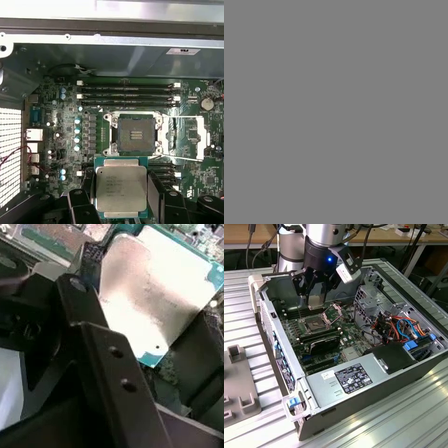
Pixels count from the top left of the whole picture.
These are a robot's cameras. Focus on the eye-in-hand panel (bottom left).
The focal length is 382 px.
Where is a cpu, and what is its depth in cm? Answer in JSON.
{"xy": [152, 295], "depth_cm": 14.9}
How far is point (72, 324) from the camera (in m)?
0.097
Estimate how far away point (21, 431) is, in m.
0.072
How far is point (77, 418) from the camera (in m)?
0.080
